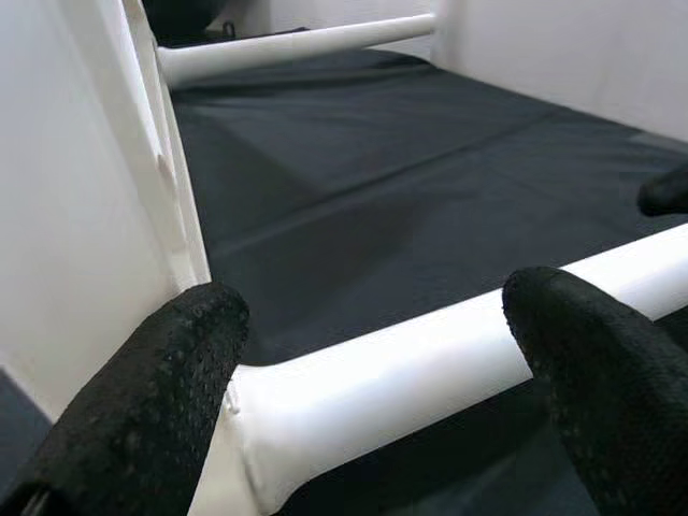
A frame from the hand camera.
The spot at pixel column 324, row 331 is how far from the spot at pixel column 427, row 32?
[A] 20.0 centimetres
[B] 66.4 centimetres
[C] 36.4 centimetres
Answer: B
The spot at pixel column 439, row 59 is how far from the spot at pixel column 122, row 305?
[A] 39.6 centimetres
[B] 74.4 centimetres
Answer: B
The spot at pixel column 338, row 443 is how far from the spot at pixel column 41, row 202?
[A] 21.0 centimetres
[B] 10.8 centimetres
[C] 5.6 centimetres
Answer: B
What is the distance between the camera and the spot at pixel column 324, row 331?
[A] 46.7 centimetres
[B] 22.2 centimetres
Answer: B
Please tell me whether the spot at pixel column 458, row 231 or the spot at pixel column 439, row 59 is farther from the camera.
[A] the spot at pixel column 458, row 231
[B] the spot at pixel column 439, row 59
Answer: B
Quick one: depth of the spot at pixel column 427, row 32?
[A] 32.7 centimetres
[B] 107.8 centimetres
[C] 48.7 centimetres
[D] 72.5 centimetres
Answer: D
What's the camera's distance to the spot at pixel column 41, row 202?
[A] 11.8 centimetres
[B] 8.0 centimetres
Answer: B
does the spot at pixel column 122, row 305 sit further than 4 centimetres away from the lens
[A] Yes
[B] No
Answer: A
